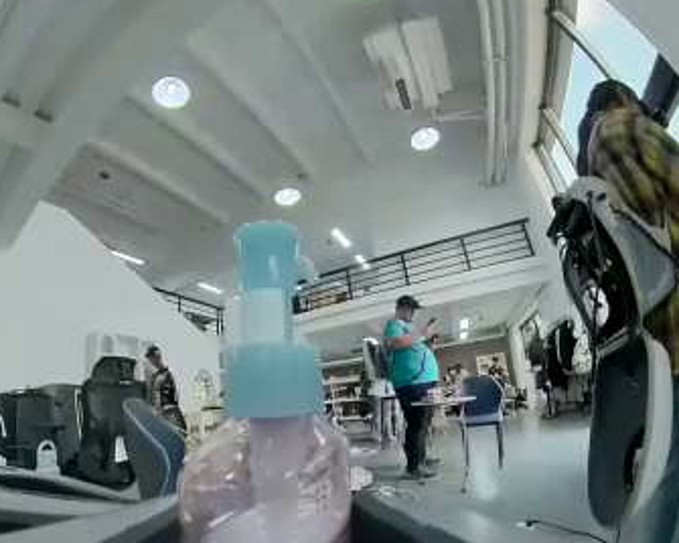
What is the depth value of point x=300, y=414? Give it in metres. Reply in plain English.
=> I'd estimate 0.07 metres.
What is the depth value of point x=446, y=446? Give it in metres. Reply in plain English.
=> I'd estimate 3.14 metres.
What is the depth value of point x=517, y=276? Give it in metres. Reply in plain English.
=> I'd estimate 5.17 metres.
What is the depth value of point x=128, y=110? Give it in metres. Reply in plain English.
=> I'd estimate 4.17 metres.
